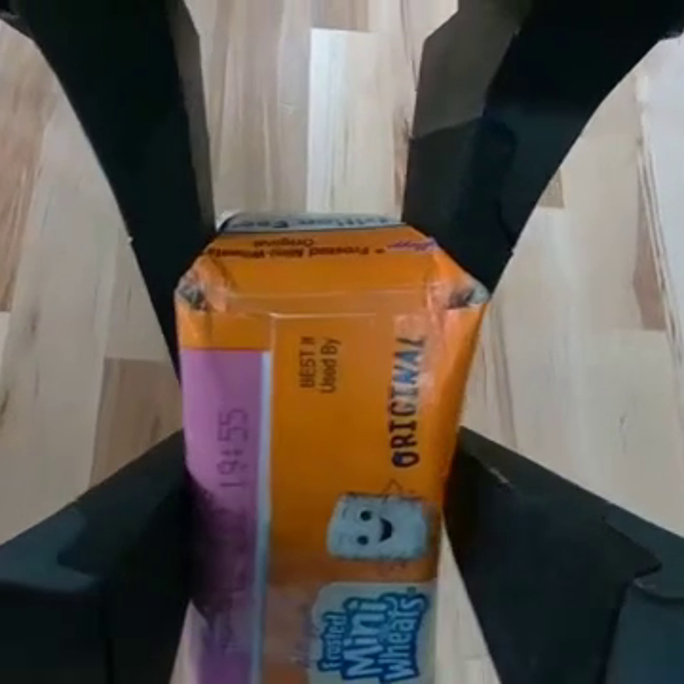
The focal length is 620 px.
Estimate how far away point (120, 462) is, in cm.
25.9
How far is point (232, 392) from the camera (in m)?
0.082
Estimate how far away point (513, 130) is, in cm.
8.5
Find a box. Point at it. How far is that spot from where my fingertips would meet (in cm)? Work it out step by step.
Where the fingertips would meet: at (331, 455), depth ~ 11.0 cm
Box: at (327, 418), depth ~ 8.3 cm
Forward = object depth - fingertip depth = 8.3 - 11.0 = -2.7 cm
Right of the fingertips ~ -0.3 cm
Down from the fingertips ~ -0.9 cm
Total distance = sqrt(forward**2 + right**2 + down**2) = sqrt((-2.7)**2 + (-0.3)**2 + (-0.9)**2) = 2.9 cm
